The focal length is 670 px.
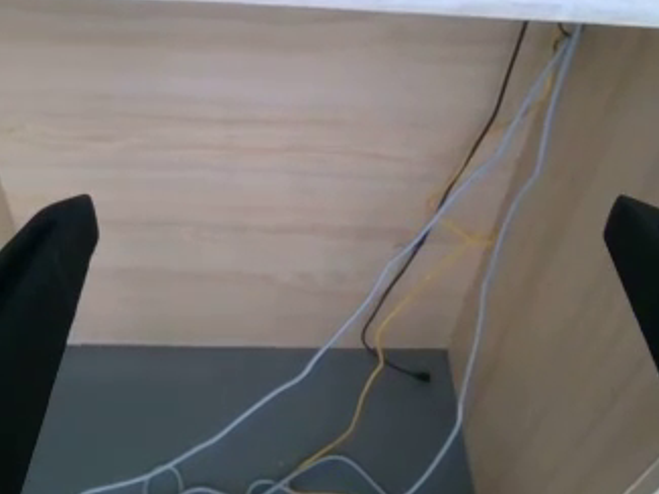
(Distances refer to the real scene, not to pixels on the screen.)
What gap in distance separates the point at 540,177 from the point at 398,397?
50.6 cm

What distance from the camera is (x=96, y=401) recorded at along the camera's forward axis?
1174 millimetres

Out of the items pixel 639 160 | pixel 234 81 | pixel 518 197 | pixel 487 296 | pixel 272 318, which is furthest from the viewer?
pixel 272 318

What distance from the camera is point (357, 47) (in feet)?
2.713

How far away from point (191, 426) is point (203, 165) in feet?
1.571

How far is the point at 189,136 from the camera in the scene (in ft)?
2.983

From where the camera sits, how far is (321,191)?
0.991 meters

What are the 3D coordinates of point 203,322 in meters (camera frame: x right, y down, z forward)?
(-0.223, 0.138, 1.207)

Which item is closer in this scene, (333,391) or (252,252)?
(252,252)

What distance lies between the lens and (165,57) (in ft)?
2.700

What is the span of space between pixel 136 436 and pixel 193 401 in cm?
11.1

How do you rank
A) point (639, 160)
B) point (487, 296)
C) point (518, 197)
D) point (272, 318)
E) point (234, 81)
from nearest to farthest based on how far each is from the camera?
1. point (639, 160)
2. point (234, 81)
3. point (518, 197)
4. point (487, 296)
5. point (272, 318)

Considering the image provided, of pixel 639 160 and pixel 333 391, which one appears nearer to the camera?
pixel 639 160

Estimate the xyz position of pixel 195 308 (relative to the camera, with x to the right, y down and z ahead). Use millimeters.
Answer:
(-232, 109, 1177)

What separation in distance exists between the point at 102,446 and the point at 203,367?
0.217 metres

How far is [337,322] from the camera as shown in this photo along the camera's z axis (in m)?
1.223

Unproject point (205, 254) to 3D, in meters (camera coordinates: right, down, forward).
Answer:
(-0.196, 0.013, 1.080)

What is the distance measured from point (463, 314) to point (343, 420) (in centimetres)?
27.8

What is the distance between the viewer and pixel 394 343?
4.193ft

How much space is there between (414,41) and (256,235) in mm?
392

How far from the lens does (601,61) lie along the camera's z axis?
0.748 meters

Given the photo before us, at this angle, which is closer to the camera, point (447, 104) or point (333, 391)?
point (447, 104)

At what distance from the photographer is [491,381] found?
1.051 meters
